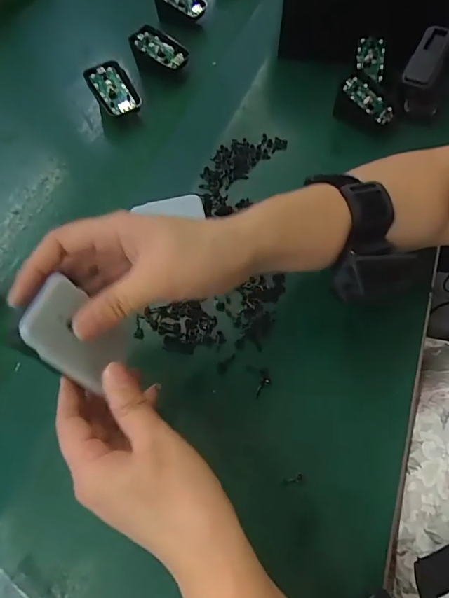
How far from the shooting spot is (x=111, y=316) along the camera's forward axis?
0.241 meters

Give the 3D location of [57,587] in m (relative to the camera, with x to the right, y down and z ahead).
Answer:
(-0.104, 0.180, 0.260)

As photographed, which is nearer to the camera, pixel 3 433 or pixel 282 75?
pixel 3 433

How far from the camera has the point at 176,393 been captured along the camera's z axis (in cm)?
32.2

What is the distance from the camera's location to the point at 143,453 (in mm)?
213

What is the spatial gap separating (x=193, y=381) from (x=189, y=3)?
0.519 meters

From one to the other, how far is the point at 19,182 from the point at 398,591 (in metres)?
0.488

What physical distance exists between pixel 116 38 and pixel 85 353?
893 millimetres

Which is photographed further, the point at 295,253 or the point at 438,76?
the point at 438,76

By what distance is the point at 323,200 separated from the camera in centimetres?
28.9

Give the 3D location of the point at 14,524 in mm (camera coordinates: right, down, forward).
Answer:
(-140, 151, 280)

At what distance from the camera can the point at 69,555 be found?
27.2 cm

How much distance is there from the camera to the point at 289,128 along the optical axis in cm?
49.6

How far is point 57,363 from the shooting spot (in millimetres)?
224

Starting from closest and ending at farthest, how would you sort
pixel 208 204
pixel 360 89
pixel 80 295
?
1. pixel 80 295
2. pixel 208 204
3. pixel 360 89

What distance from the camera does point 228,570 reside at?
0.616ft

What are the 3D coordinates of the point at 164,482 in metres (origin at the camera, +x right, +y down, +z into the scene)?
(-0.029, 0.089, 0.203)

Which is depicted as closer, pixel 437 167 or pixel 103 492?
pixel 103 492

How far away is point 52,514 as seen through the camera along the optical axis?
285 mm

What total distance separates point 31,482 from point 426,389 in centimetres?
31.3

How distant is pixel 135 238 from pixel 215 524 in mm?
156

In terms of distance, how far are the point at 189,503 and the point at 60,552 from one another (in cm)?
13.3

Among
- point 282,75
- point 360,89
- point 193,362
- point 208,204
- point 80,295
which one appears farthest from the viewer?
point 282,75
